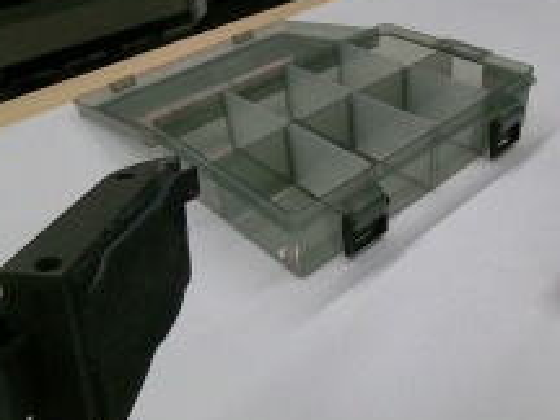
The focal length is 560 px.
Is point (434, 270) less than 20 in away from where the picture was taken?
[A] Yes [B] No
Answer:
[A] Yes
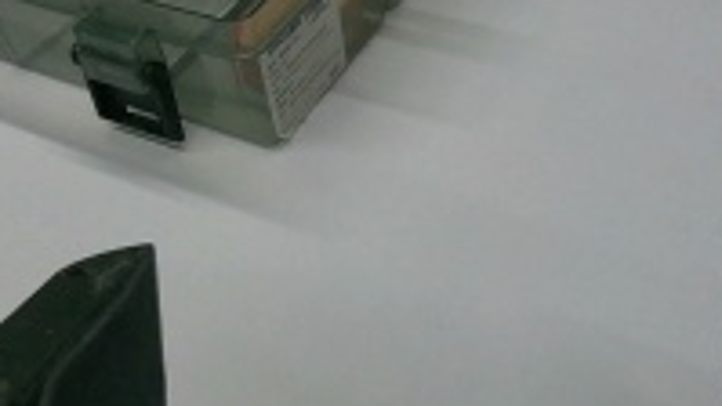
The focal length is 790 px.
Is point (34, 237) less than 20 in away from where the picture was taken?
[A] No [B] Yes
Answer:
[B] Yes
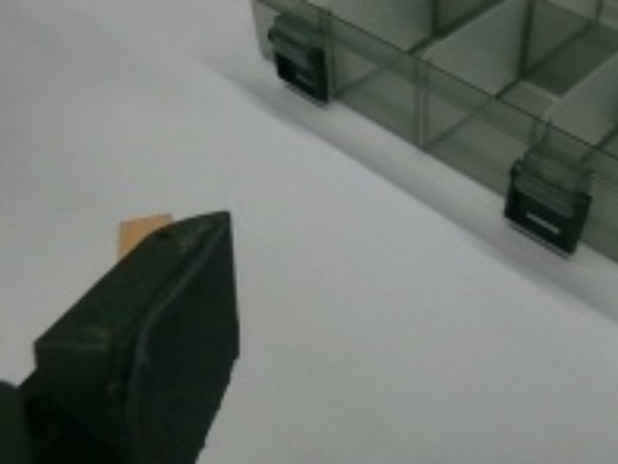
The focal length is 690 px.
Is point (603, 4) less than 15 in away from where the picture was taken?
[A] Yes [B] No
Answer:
[A] Yes
